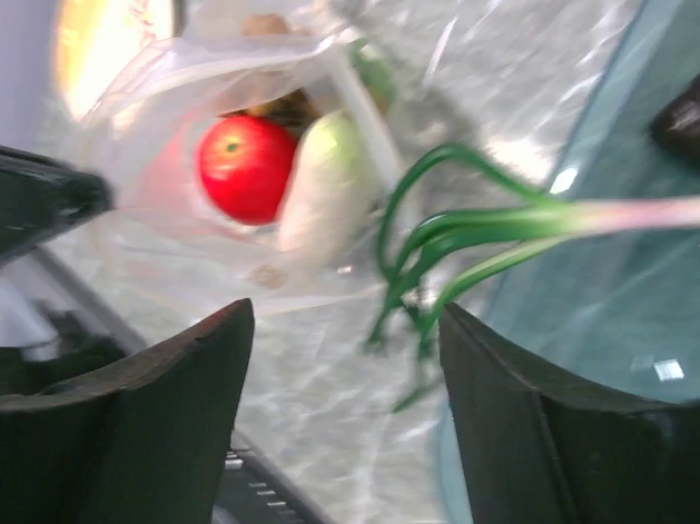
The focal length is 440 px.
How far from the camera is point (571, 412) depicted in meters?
0.058

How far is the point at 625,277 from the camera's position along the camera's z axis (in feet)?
0.808

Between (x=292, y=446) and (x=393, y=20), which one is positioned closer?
(x=393, y=20)

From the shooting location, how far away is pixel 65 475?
0.194 feet

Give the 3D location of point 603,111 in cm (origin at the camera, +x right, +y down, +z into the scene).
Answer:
(14.7, -8.7, 24.7)

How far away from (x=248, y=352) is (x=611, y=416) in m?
0.118

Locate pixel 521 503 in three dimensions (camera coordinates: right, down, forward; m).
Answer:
(0.031, 0.043, 0.077)

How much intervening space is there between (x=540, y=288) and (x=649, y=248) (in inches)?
2.48

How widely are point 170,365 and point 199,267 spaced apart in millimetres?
358

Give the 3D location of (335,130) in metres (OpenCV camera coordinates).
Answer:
(-0.008, -0.076, 0.251)

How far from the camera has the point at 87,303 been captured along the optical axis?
0.533 meters

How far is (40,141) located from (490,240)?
0.632 meters

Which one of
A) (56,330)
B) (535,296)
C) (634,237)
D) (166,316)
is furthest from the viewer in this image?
(56,330)

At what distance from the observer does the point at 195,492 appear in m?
0.101

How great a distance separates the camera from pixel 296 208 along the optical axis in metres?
0.288

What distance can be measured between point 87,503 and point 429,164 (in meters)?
0.177

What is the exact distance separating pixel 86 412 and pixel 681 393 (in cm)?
28.5

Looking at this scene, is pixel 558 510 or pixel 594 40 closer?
pixel 558 510

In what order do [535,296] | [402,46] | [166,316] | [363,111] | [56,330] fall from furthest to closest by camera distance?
1. [56,330]
2. [166,316]
3. [402,46]
4. [535,296]
5. [363,111]

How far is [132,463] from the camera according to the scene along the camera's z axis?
0.074 metres

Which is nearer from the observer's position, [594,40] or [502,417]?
[502,417]

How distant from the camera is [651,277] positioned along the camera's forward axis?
240 mm

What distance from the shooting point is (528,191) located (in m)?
0.188
